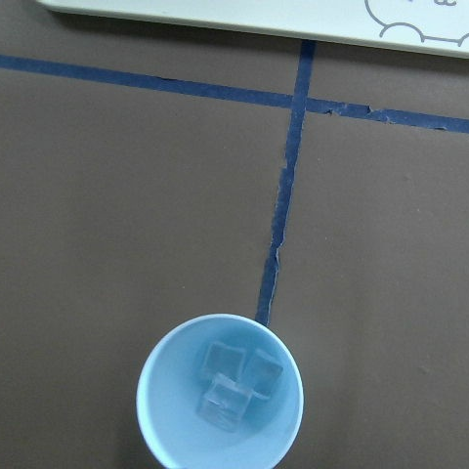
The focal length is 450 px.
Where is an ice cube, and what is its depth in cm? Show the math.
Pixel: (226, 400)
Endpoints: (213, 424), (236, 383)
Size in pixels = sqrt((236 - 213)^2 + (424 - 383)^2) = 47 px
Physical size: about 2.7 cm
Depth = focal length * physical size / size in pixels = 450 * 2.7 / 47 = 25.9 cm
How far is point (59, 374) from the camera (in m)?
0.29
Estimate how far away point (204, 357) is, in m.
0.27
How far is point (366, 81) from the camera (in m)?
0.31
